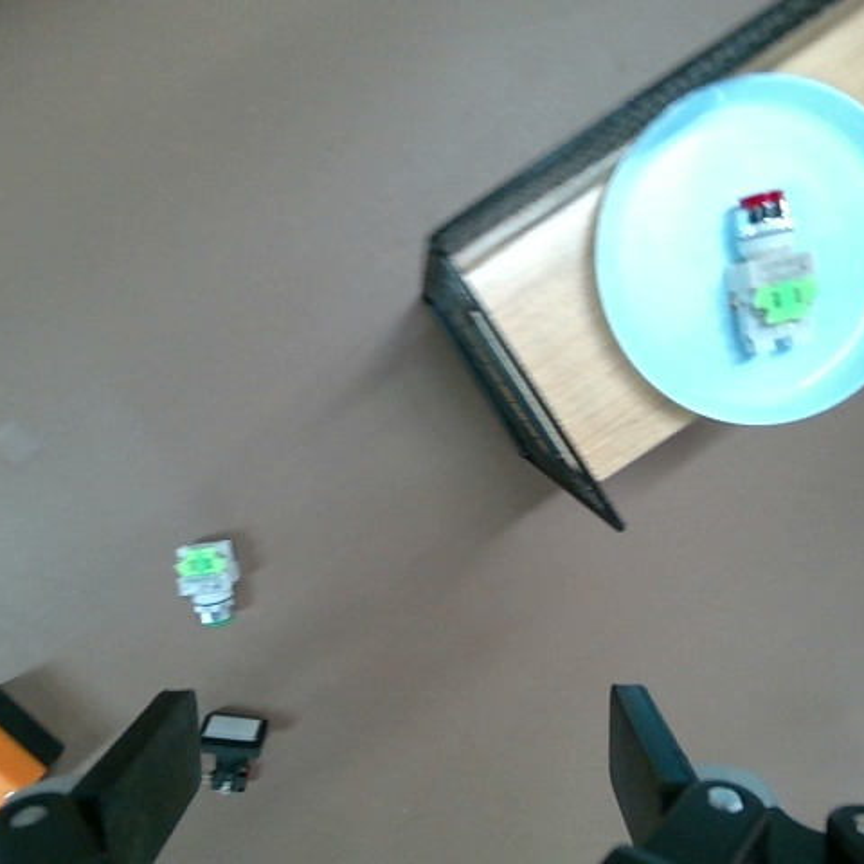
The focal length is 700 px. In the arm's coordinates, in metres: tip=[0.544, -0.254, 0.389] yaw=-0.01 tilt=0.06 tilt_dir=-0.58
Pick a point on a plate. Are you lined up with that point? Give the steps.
Plate: pixel (744, 135)
Spot straight below the gripper: (414, 458)
Gap right in the picture ≈ 0.186 m
Gap up in the picture ≈ 0.197 m
Picture right, in the arm's axes = (cos(yaw), sin(yaw)) = (cos(-0.01), sin(-0.01)) = (1.000, -0.010)
Picture up, in the arm's axes = (-sin(yaw), cos(yaw)) = (0.010, 1.000)
Move = gap right × picture right + gap up × picture up = 0.186 × (1.000, -0.010) + 0.197 × (0.010, 1.000) = (0.188, 0.195) m
Target = tip + move = (0.544, -0.254) + (0.188, 0.195) = (0.732, -0.059) m
Distance to move = √(0.188² + 0.195²) = 0.271 m
Lined up (within 0.02 m)? 0.271 ≥ 0.02, so no
